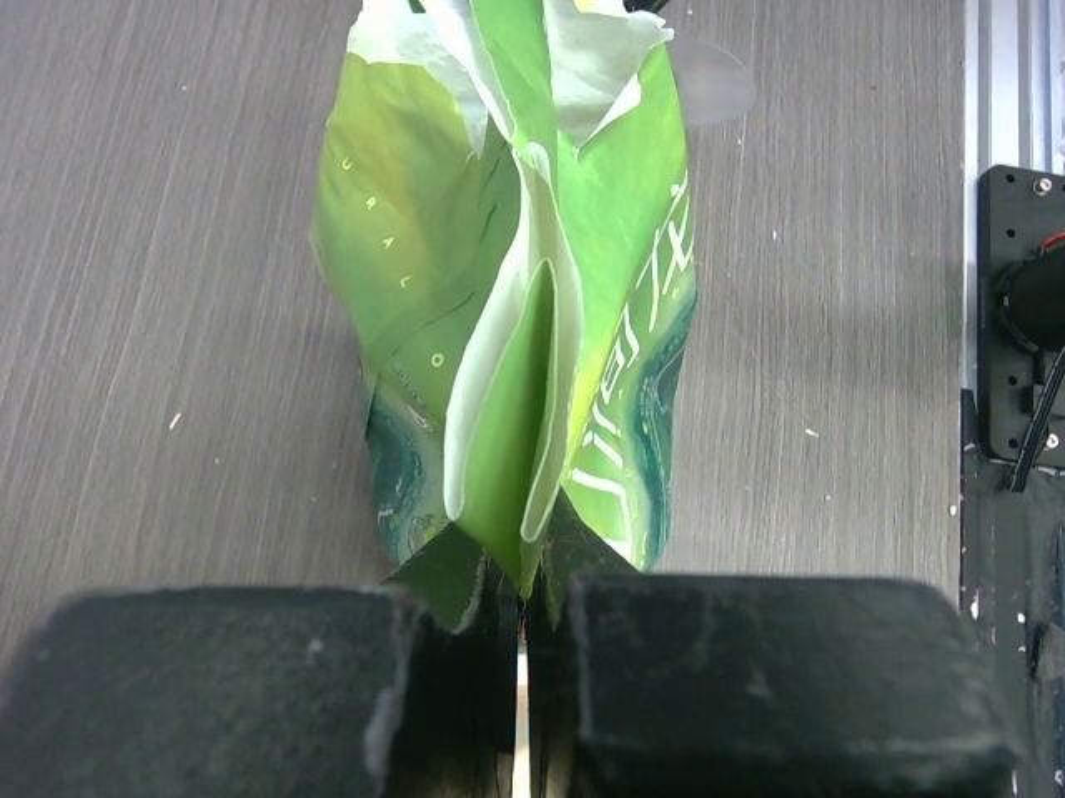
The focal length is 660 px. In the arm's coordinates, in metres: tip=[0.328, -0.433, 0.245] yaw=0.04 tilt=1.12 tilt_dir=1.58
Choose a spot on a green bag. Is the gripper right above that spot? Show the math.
Green bag: at (530, 320)
Spot straight below the gripper: (519, 482)
Error right in the image ≈ 0.000 m
Error up in the image ≈ 0.026 m
Image right, in the arm's axes = (cos(yaw), sin(yaw)) = (cos(0.04), sin(0.04)) = (0.999, 0.040)
Image up, in the arm's axes = (-sin(yaw), cos(yaw)) = (-0.040, 0.999)
Move = error right · image right + error up · image up = 0.000 · (0.999, 0.040) + 0.026 · (-0.040, 0.999) = (-0.001, 0.026) m
Target = tip + move = (0.328, -0.433) + (-0.001, 0.026) = (0.327, -0.407) m
Distance to move = √((-0.001)² + 0.026²) = 0.026 m
Lined up (within 0.02 m)? 0.026 ≥ 0.02, so no
